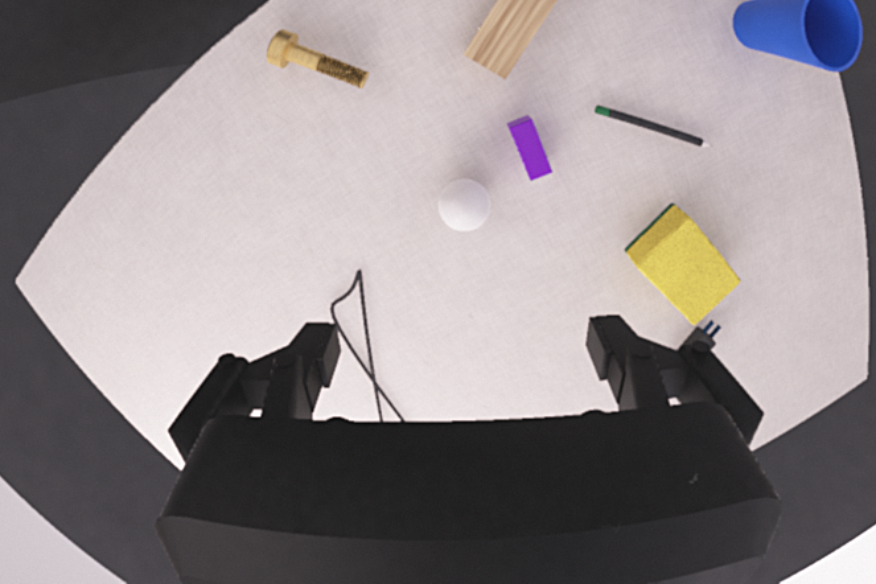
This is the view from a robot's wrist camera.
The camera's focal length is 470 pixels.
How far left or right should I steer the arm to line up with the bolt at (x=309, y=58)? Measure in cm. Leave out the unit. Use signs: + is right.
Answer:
-12
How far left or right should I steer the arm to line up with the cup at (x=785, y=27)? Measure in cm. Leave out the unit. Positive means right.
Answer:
23
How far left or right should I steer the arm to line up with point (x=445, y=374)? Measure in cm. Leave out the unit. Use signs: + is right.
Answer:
-2
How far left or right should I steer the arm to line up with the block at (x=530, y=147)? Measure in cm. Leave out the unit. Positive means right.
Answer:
6
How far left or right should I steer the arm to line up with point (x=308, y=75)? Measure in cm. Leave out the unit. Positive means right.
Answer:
-12
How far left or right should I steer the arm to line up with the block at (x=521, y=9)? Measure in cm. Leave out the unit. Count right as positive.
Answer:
5
